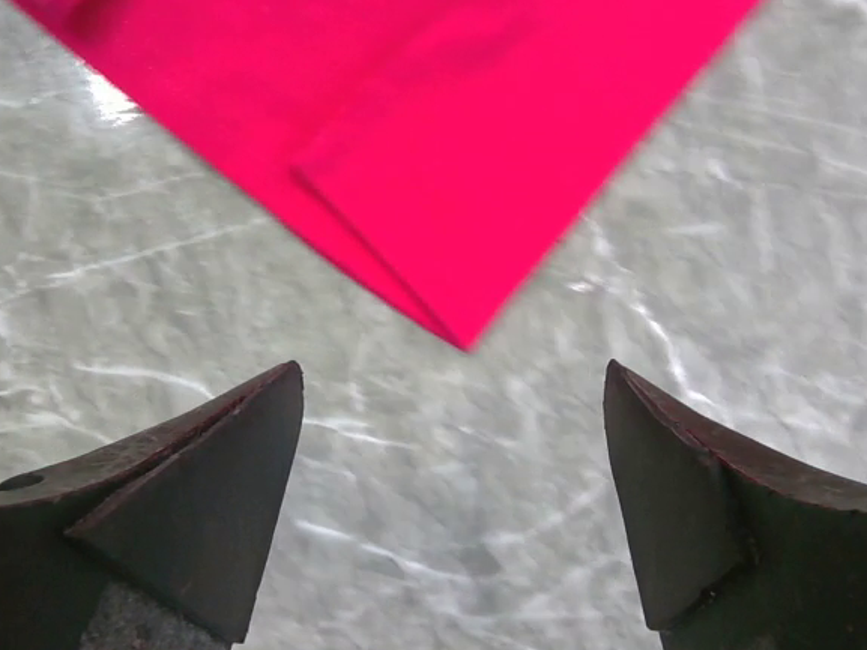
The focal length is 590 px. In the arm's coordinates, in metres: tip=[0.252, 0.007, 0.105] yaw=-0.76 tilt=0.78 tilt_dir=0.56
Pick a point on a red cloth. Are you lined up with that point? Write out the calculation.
Red cloth: pixel (425, 107)
Where the gripper would land, going straight down: (403, 323)
Gap right in the picture ≈ 0.009 m
Gap up in the picture ≈ 0.086 m
Picture right, in the arm's axes = (cos(yaw), sin(yaw)) = (cos(-0.76), sin(-0.76)) = (0.725, -0.689)
Picture up, in the arm's axes = (-sin(yaw), cos(yaw)) = (0.689, 0.725)
Move = gap right * picture right + gap up * picture up = 0.009 * (0.725, -0.689) + 0.086 * (0.689, 0.725) = (0.066, 0.056) m
Goal = tip + move = (0.252, 0.007) + (0.066, 0.056) = (0.318, 0.063) m
Length of the move = sqrt(0.066^2 + 0.056^2) = 0.087 m
Lined up (within 0.02 m)? 0.087 >= 0.02, so no
